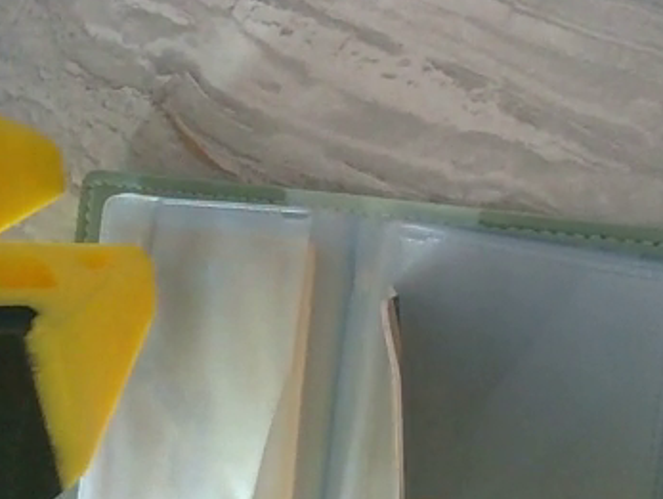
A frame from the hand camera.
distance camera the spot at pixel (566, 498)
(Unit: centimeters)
about 13.0 centimeters

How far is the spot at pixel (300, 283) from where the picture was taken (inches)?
about 6.2 inches

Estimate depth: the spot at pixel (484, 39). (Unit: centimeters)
about 14.5 centimeters

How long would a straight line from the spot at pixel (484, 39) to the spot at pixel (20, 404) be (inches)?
about 4.1 inches

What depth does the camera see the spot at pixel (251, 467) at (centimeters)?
about 16.0 centimeters

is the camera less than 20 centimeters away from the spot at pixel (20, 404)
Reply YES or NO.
YES

